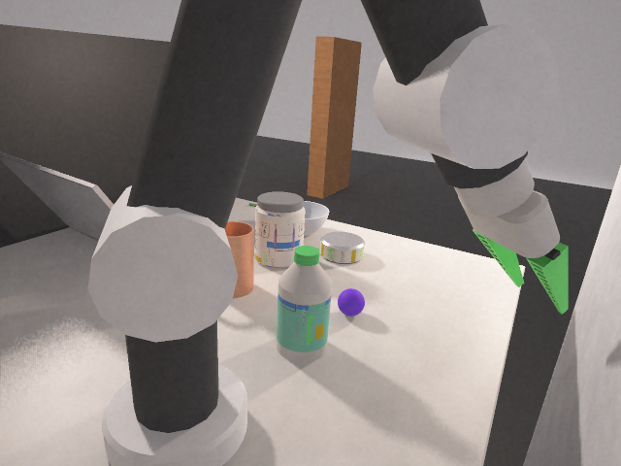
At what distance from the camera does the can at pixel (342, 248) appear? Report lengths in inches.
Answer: Somewhere near 30.6 in.
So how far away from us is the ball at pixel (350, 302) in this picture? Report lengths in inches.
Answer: Looks like 23.8 in.
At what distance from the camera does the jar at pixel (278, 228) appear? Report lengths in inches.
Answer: That's 28.5 in.
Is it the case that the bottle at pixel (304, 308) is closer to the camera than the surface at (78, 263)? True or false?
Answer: true
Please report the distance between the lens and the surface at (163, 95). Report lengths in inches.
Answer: Estimated at 11.4 in.
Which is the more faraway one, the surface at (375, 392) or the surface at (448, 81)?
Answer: Looks like the surface at (375, 392).
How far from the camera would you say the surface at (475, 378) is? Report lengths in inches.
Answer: Maybe 20.2 in.
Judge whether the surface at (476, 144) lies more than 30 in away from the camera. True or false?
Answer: false
